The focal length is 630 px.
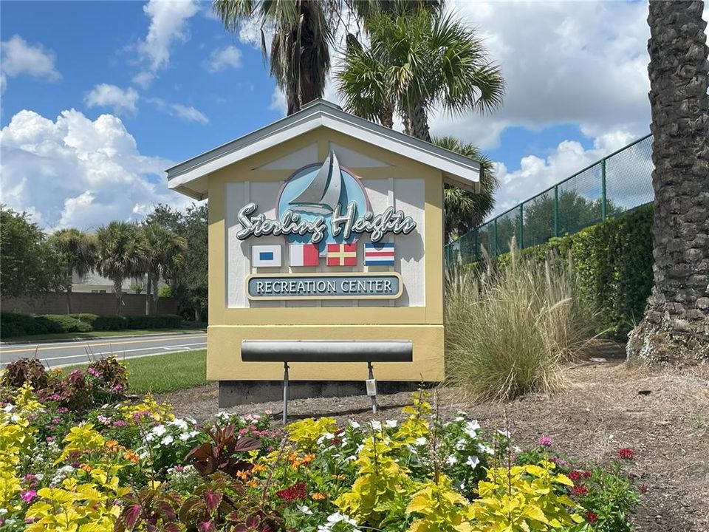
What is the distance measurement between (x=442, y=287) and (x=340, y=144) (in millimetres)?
2173

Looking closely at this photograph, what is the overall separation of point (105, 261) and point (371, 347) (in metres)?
39.3

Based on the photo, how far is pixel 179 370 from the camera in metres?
12.6

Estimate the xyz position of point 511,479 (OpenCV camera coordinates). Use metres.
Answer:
(0.66, 0.90, 2.64)

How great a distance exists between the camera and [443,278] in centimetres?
774

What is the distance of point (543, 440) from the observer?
12.7ft

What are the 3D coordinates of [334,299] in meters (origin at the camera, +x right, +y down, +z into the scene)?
(-0.24, 0.41, 7.68)

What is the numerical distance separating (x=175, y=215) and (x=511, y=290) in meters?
54.1

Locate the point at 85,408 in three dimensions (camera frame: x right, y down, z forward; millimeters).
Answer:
(-3054, 1621, 7125)

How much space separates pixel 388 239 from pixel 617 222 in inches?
174

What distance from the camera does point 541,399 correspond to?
5.94 metres

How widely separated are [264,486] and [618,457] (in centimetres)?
280

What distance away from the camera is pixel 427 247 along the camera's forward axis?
7641 mm

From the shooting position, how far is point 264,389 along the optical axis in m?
7.79

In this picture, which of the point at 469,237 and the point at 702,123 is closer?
the point at 702,123

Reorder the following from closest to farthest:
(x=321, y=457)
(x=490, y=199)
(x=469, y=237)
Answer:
(x=321, y=457) < (x=469, y=237) < (x=490, y=199)

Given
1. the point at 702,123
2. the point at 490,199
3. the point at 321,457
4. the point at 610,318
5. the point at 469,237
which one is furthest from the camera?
the point at 490,199

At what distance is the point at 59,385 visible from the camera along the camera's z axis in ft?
23.4

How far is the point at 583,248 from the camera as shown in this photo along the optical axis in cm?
1117

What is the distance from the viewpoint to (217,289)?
7789 mm

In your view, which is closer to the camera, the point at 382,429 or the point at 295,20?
the point at 382,429

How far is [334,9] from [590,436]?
13809 mm
